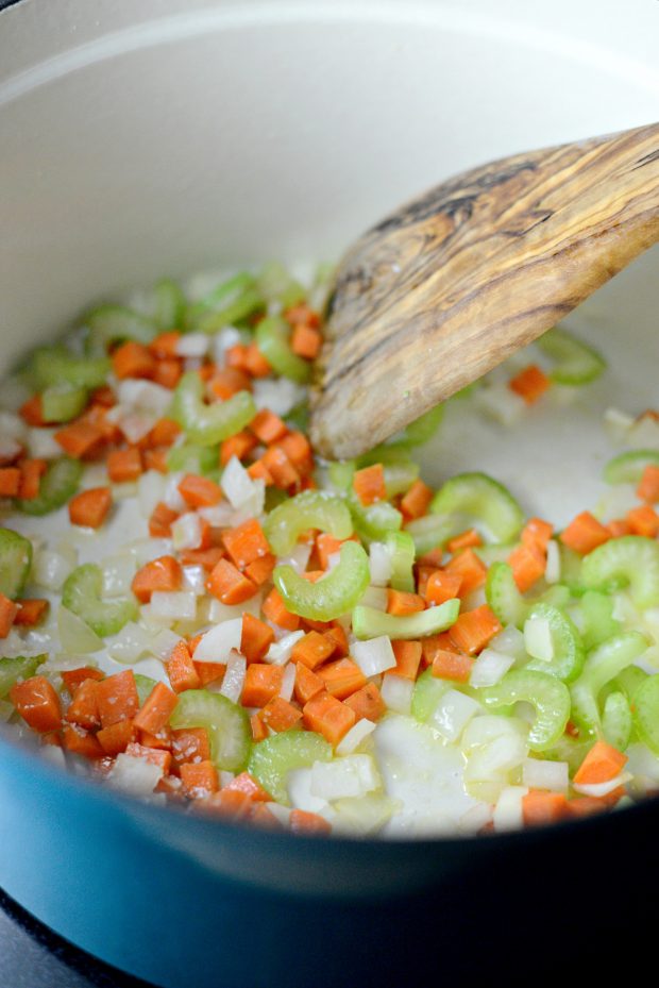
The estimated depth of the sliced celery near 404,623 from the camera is 0.361 metres.
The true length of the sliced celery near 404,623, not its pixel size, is 0.024 metres.
